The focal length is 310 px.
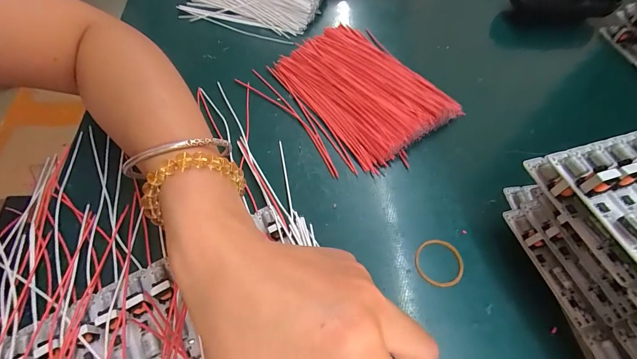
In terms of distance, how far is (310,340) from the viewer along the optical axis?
0.114 m

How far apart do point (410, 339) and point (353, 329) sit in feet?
0.126

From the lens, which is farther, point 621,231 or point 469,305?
point 469,305

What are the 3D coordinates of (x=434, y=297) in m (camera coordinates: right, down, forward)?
(0.072, 0.074, 0.193)

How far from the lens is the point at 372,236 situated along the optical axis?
0.701ft

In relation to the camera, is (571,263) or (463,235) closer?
(571,263)

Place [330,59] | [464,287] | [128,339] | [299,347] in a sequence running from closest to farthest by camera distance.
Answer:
[299,347], [128,339], [464,287], [330,59]

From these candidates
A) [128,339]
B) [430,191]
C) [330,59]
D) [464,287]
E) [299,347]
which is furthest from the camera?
[330,59]

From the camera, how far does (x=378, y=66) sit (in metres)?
0.278

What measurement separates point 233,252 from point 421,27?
1.486 ft

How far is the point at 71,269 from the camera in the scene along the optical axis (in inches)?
7.67

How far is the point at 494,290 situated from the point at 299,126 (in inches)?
7.39

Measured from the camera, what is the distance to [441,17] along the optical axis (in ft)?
1.472

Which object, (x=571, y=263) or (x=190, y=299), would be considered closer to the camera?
(x=190, y=299)

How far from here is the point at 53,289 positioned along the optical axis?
0.627 ft

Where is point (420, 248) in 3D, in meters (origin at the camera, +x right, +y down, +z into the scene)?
(0.069, 0.046, 0.208)

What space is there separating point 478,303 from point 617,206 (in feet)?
0.291

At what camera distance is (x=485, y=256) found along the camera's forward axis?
208 millimetres

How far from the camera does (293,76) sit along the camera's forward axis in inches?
11.54

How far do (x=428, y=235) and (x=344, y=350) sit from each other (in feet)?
0.403

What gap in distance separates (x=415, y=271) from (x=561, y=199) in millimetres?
90

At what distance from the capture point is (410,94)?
0.860 feet

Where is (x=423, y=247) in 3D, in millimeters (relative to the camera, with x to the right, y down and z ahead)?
(71, 45, 208)
